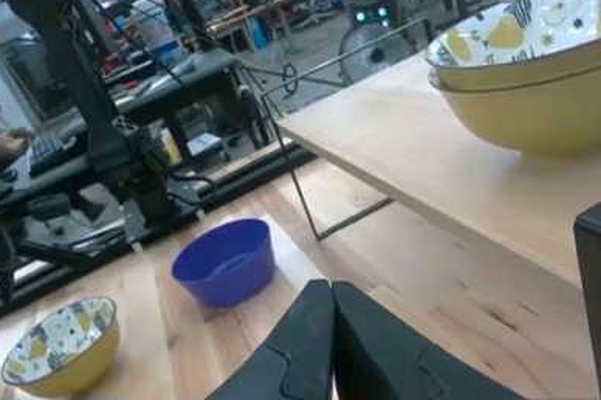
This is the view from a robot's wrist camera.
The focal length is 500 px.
Is the blue mini bowl located at 222,253 narrow enough to grasp if the fingers open to 4.2 cm?
No
Toward the blue mini bowl located at 222,253: must the patterned bowl located at 555,117 shift left or right in the frame?
Left
would the blue mini bowl located at 222,253 travel farther from the camera or closer to it on its way to the patterned bowl located at 555,117?
Closer
To put the patterned bowl located at 555,117 at the blue mini bowl located at 222,253, which way in the frame must it move? Answer with up or down.
Down
